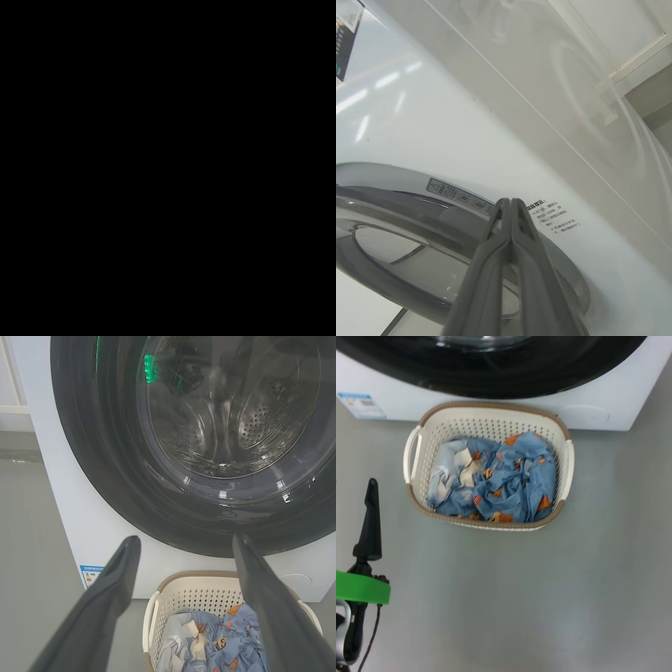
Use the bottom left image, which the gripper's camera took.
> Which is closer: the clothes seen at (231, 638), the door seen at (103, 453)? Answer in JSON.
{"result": "door"}
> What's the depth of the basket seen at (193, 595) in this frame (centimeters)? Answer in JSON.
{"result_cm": 51.1}
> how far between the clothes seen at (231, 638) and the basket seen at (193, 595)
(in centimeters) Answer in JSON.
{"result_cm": 11.3}
